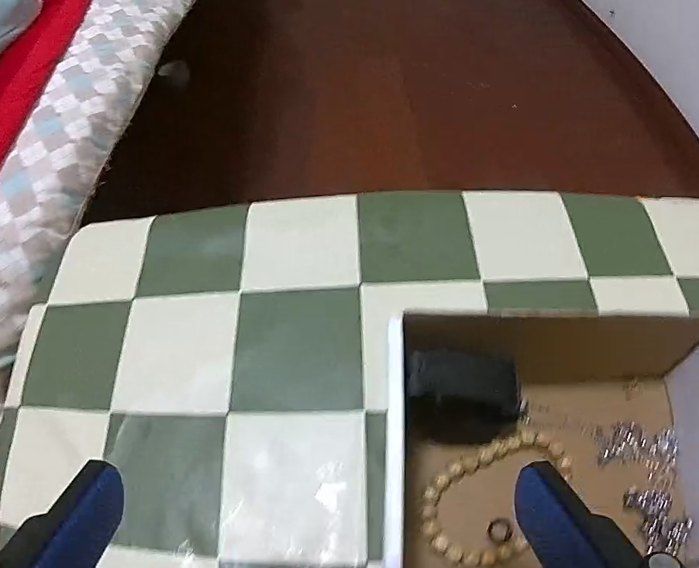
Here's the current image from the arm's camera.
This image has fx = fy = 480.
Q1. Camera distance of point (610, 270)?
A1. approximately 294 mm

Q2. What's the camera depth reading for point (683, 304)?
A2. approximately 276 mm

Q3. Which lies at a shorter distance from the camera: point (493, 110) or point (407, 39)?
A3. point (493, 110)

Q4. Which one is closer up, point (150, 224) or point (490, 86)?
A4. point (150, 224)

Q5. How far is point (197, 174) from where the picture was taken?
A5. approximately 1027 mm

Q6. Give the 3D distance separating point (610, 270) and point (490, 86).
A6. approximately 1049 mm

